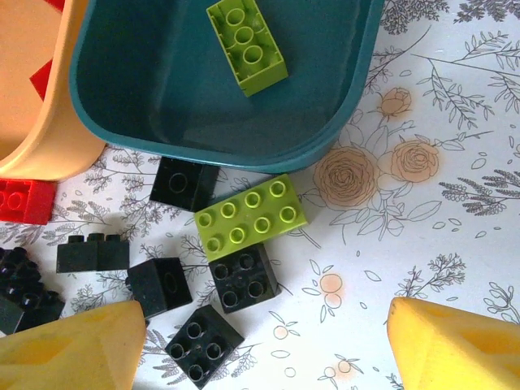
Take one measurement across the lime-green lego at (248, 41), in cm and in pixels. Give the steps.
Real size ≈ 3.1 cm
Edge pixels: (225, 53), (269, 31)
Size in pixels = √((269 - 225)² + (53 - 31)²) = 49 px
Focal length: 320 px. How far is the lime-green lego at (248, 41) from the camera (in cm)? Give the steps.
Distance = focal length × real size / size in pixels = 320 × 3.1 / 49 = 20.2 cm
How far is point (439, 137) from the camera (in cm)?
18.8
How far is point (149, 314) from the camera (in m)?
0.179
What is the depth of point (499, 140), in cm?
18.0
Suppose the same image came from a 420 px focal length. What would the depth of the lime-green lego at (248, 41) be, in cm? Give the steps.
Distance = focal length × real size / size in pixels = 420 × 3.1 / 49 = 26.6 cm
